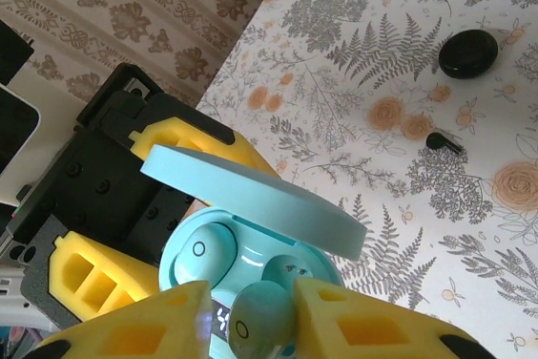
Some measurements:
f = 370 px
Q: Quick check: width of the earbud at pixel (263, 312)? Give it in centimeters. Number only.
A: 1.7
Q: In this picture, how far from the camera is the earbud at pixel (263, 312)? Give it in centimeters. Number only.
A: 8.0
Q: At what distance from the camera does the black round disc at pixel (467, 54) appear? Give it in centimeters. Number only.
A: 34.2
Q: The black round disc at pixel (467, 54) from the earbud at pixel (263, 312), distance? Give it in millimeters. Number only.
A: 353
